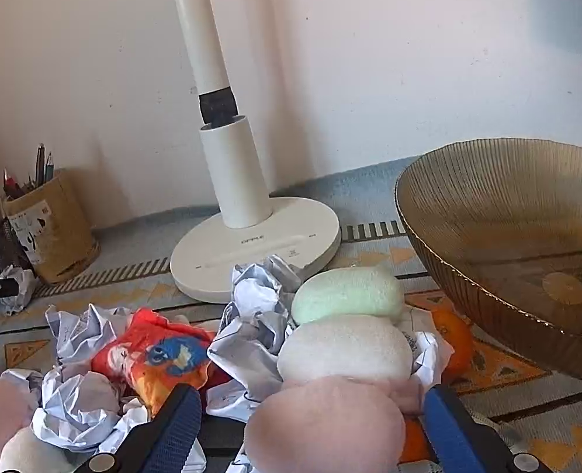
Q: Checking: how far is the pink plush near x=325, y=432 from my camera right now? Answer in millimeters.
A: It's 98 millimeters away.
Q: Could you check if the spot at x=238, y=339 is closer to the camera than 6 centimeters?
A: no
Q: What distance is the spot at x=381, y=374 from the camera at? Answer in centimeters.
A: Maybe 11.8 centimeters.
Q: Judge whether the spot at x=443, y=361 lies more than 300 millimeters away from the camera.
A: no
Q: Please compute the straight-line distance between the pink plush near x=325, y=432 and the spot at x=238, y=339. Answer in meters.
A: That's roughly 0.066 meters.
